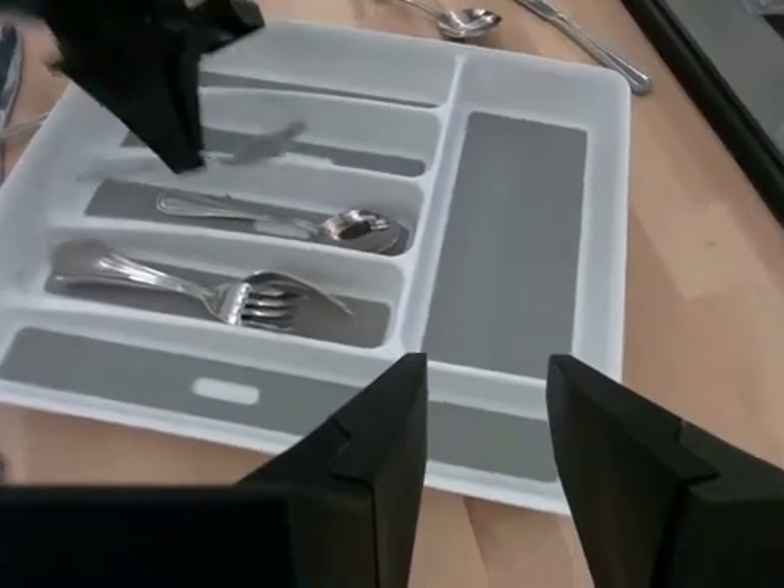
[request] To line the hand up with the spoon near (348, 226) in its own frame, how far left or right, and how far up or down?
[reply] left: 73mm and down: 27mm
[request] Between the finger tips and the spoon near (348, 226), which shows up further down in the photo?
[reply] the finger tips
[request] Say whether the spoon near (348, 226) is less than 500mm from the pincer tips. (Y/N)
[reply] Y
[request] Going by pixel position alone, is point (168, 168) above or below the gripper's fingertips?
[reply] above
